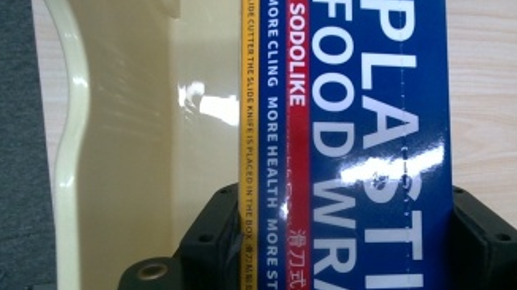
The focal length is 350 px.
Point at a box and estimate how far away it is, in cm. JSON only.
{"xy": [344, 178], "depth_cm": 8.6}
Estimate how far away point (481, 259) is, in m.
0.074
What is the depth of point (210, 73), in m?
0.313
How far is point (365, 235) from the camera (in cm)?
8.5
